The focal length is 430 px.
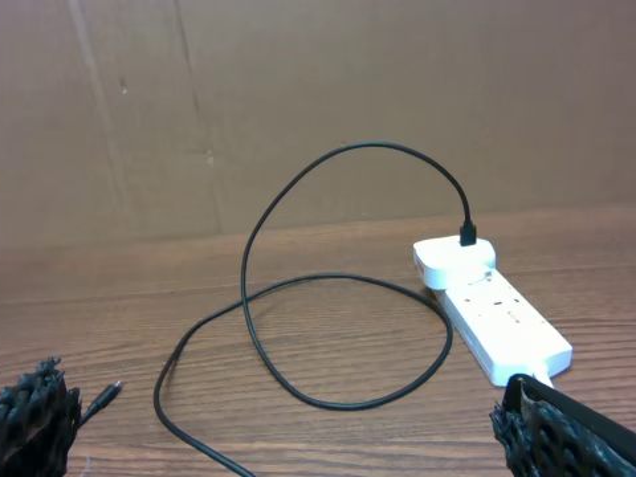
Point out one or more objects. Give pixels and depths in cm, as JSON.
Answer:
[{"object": "socket", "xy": [490, 312], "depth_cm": 37.0}, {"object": "brown cardboard wall", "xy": [298, 93], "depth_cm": 56.6}]

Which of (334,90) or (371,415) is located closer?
(371,415)

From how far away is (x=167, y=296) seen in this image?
499 millimetres

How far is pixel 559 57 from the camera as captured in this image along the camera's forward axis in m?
0.539

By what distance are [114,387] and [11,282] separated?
33.8 cm

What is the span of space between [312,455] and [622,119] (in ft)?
1.860

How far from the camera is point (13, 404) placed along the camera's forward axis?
0.072m

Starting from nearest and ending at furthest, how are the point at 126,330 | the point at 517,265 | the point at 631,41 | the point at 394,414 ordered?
the point at 394,414, the point at 126,330, the point at 517,265, the point at 631,41

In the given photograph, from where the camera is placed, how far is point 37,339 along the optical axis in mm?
445

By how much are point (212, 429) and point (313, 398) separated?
0.261 ft

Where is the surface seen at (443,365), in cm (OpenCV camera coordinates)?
(10.1, 10.3, 35.6)

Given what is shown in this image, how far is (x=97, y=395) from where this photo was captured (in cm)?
35.9

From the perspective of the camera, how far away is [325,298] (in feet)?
1.509

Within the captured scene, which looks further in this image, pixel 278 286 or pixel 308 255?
pixel 308 255

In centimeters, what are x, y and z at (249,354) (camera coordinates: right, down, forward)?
(-6.3, 10.6, 39.1)

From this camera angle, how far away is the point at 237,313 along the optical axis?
0.453 meters

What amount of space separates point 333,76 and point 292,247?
229 mm

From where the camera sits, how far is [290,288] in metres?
0.487
